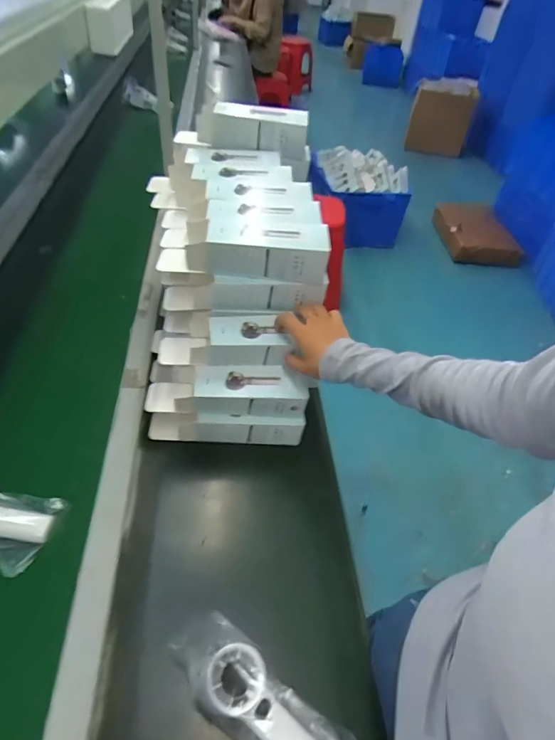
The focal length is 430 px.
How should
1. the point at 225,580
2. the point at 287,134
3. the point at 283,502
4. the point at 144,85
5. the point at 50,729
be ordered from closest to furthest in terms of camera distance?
the point at 50,729
the point at 225,580
the point at 283,502
the point at 287,134
the point at 144,85

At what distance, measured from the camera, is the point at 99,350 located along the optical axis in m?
0.767

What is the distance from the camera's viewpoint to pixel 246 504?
2.099 ft

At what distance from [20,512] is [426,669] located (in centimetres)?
49.1

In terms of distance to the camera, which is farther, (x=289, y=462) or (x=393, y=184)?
(x=393, y=184)

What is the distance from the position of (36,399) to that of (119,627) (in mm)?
433

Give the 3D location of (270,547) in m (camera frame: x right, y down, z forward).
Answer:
(-0.010, 0.249, 0.610)

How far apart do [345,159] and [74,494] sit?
2.430m

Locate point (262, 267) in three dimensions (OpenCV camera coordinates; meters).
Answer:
(-0.020, -0.139, 0.593)

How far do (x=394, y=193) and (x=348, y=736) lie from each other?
101.09 inches

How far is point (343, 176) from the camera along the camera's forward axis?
100.16 inches

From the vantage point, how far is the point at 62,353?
2.506 ft

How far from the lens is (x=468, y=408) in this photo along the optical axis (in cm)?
42.2

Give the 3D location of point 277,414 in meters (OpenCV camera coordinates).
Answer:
(0.001, 0.067, 0.654)

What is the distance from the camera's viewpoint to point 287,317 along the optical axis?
58.3 centimetres

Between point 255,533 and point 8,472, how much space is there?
0.455 meters

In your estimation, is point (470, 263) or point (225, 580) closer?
point (225, 580)

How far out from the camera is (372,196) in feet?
8.040

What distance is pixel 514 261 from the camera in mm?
2538

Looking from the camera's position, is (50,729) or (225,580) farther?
(225,580)

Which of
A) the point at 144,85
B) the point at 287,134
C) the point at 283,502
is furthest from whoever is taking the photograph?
the point at 144,85

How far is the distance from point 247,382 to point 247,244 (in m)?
0.191

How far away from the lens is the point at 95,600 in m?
0.519
